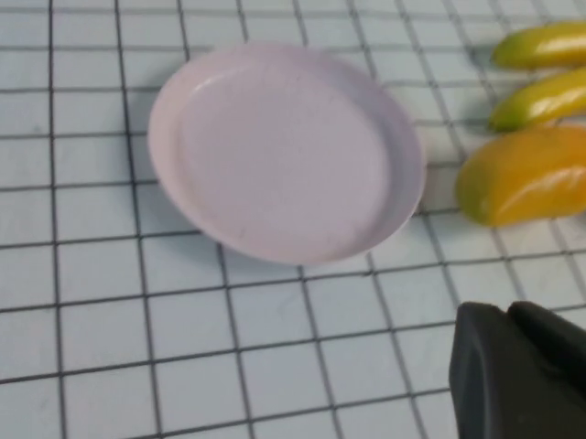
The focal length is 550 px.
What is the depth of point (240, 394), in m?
0.31
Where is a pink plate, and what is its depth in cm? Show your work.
Location: (284, 156)
Edges: (150, 125), (424, 182)
Span in pixels = √((424 - 150)² + (182 - 125)²) = 280 px
Real span ≈ 18.6 cm
Distance from the camera = focal length × real span / span in pixels = 550 × 18.6 / 280 = 36.5 cm
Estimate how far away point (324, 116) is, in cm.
40.5
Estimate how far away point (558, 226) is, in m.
0.39
